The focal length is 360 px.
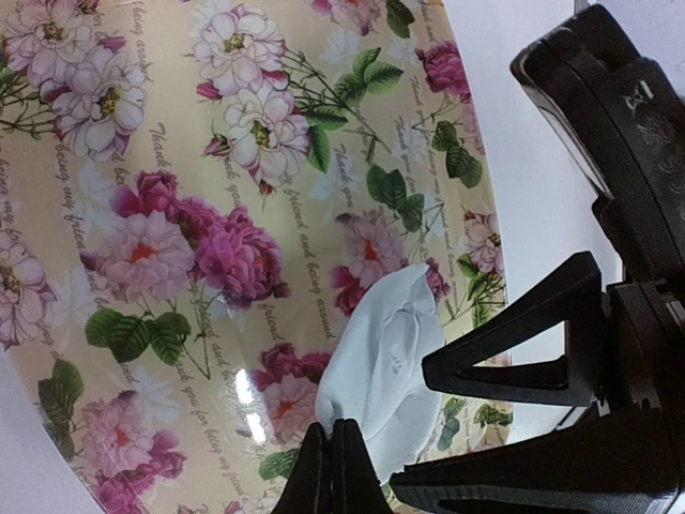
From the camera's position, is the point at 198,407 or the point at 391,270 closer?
the point at 198,407

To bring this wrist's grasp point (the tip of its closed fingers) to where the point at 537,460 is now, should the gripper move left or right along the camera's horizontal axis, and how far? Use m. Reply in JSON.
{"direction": "right", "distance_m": 0.047}

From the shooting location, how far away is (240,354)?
12.7cm

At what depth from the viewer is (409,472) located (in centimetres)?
9.0

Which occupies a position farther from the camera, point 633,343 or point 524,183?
point 524,183

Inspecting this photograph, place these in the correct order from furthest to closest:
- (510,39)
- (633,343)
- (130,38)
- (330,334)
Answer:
(510,39) → (330,334) → (130,38) → (633,343)

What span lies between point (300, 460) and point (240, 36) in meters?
0.139

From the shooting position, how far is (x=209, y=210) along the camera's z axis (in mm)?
119

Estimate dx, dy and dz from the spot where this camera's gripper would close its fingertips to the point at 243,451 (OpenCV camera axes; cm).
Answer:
(-3.6, 2.9, 3.5)

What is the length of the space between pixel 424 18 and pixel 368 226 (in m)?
0.113

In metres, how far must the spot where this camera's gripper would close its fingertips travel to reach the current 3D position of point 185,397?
0.059

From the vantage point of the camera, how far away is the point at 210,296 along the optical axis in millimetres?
120

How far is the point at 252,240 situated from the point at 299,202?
23 millimetres

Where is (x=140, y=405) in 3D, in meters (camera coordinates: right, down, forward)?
(-0.069, 0.055, 0.110)

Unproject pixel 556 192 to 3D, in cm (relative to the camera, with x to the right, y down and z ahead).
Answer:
(16.7, -4.4, 23.6)

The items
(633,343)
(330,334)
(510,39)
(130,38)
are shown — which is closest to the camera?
(633,343)

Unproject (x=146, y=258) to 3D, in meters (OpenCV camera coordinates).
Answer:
(-0.062, 0.003, 0.110)

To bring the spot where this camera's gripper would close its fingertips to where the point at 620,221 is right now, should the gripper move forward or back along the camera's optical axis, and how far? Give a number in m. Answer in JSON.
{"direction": "back", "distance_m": 0.040}

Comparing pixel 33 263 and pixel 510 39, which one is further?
pixel 510 39

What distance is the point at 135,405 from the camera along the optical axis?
109 millimetres

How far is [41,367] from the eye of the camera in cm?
8.8

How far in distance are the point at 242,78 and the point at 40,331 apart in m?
0.114

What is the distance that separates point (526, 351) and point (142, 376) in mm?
237

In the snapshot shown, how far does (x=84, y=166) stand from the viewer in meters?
0.098

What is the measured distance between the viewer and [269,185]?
0.422ft

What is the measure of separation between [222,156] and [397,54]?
0.099 m

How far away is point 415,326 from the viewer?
0.154 metres
